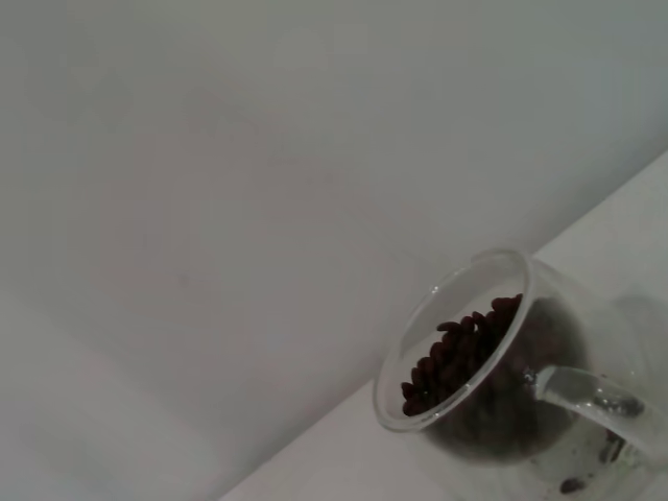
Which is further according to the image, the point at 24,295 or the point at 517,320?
the point at 24,295

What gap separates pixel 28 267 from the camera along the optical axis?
0.456 metres

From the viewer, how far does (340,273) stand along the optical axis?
437 mm

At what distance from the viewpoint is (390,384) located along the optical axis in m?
0.266

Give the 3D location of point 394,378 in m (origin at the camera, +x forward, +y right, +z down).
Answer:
(0.269, 0.022, 0.054)

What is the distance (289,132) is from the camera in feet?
1.280

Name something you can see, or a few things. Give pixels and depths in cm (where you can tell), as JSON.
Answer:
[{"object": "glass", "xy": [418, 360]}, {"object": "beans", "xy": [470, 350], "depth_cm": 25.3}]

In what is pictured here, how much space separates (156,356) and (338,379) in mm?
141

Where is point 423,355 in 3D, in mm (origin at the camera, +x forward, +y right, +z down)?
(271, 35, 44)

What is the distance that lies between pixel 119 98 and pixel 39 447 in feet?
1.083

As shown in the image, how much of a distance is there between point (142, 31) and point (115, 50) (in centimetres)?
2.1

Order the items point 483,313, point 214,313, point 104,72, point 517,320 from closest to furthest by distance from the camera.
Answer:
point 517,320
point 483,313
point 104,72
point 214,313

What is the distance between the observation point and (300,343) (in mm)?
471

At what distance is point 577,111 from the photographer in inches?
14.49

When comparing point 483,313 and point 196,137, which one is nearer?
point 483,313

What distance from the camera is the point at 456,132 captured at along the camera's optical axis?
0.381 m

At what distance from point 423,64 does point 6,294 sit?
34.1 cm

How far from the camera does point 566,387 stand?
196 millimetres
